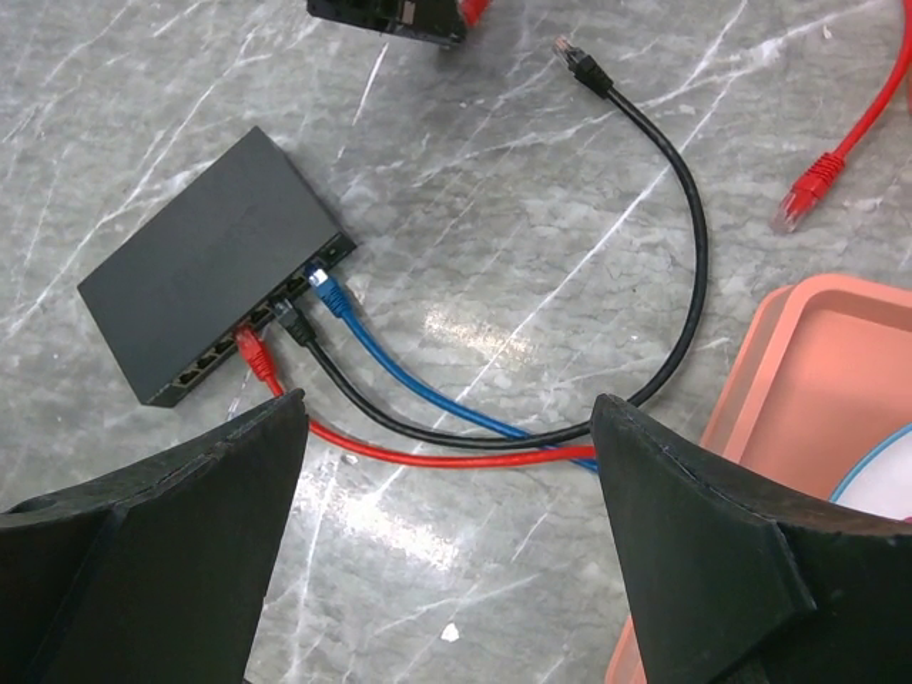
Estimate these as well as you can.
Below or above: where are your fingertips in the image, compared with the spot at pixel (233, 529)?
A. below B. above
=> B.
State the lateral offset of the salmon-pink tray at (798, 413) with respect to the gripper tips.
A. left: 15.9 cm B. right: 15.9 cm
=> B.
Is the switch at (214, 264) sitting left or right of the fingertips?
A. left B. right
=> A.
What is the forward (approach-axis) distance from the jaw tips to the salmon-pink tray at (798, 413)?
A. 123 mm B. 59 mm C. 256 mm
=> B.
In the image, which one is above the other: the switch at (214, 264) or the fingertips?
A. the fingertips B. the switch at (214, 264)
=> B.
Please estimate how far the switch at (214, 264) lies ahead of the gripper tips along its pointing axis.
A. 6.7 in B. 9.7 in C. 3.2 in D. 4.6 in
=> A.
